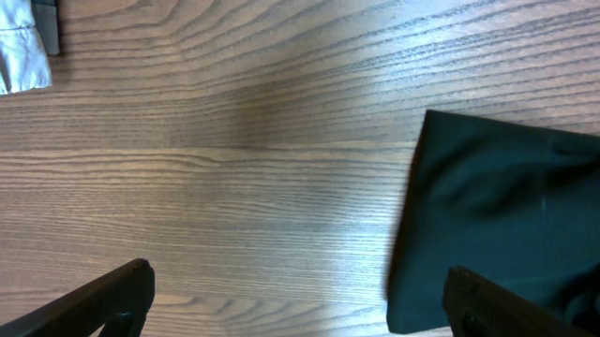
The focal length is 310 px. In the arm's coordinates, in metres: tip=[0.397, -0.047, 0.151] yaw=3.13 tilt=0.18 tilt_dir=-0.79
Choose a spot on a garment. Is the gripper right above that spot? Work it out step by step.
Garment: pixel (25, 75)
Going straight down, the gripper lands at: (325, 148)
Offset right in the picture ≈ -0.204 m
Offset up in the picture ≈ 0.054 m
Picture right, in the arm's axes = (cos(yaw), sin(yaw)) = (cos(3.13), sin(3.13)) = (-1.000, 0.012)
Picture up, in the arm's axes = (-sin(yaw), cos(yaw)) = (-0.012, -1.000)
Move = offset right × picture right + offset up × picture up = -0.204 × (-1.000, 0.012) + 0.054 × (-0.012, -1.000) = (0.203, -0.056) m
Goal = tip + move = (0.397, -0.047) + (0.203, -0.056) = (0.600, -0.103) m
Distance to move = √(0.203² + (-0.056)²) = 0.211 m
Lined up (within 0.02 m)? 0.211 ≥ 0.02, so no
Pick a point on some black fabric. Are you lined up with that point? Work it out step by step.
Black fabric: pixel (501, 216)
Going straight down, the gripper lands at: (325, 148)
Offset right in the picture ≈ 0.143 m
Offset up in the picture ≈ -0.049 m
Picture right, in the arm's axes = (cos(yaw), sin(yaw)) = (cos(3.13), sin(3.13)) = (-1.000, 0.012)
Picture up, in the arm's axes = (-sin(yaw), cos(yaw)) = (-0.012, -1.000)
Move = offset right × picture right + offset up × picture up = 0.143 × (-1.000, 0.012) + (-0.049) × (-0.012, -1.000) = (-0.142, 0.051) m
Goal = tip + move = (0.397, -0.047) + (-0.142, 0.051) = (0.255, 0.004) m
Distance to move = √((-0.142)² + 0.051²) = 0.151 m
Lined up (within 0.02 m)? 0.151 ≥ 0.02, so no
